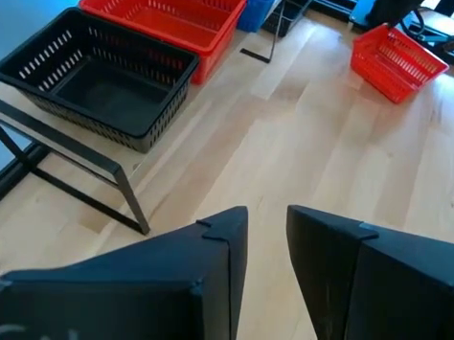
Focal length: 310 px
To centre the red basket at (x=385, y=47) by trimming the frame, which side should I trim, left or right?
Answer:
left
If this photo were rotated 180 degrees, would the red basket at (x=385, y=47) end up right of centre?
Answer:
no
